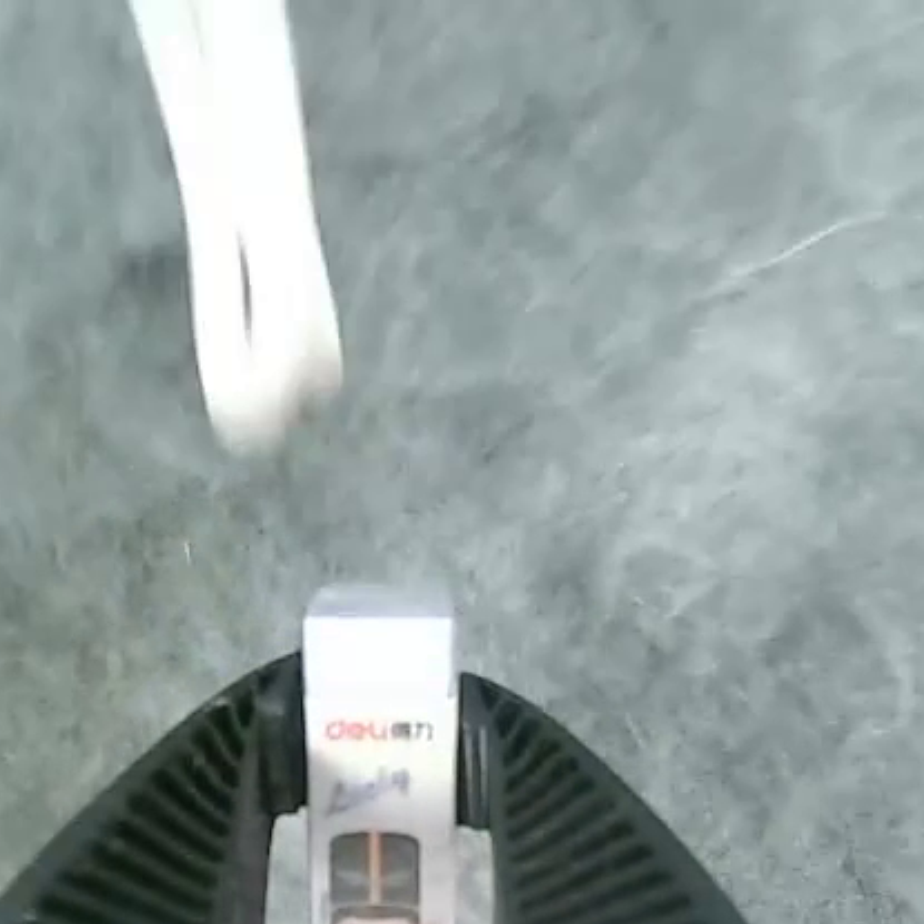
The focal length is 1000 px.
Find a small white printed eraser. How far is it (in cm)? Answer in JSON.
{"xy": [375, 780], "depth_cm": 12.3}
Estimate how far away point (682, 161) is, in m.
0.21
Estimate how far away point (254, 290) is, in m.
0.20
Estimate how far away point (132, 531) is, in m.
0.20
